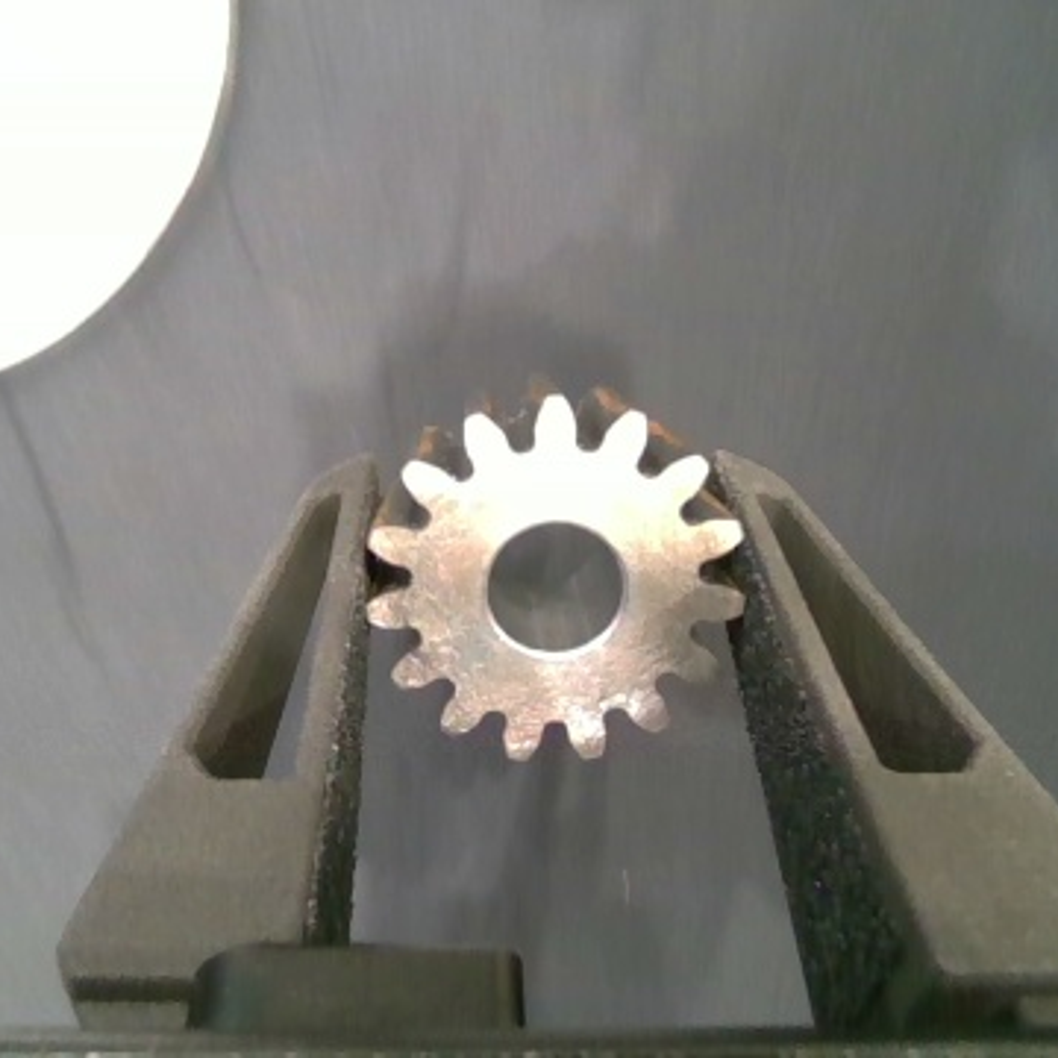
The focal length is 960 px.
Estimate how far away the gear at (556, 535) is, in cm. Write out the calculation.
Real size ≈ 3.6 cm
Endpoints: (556, 395), (556, 721)
Size in pixels = 721 − 395 = 326 px
Depth = focal length × real size / size in pixels = 960 × 3.6 / 326 = 10.6 cm
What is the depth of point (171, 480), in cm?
17.8
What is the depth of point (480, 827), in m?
0.186
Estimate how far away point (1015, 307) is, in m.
0.168
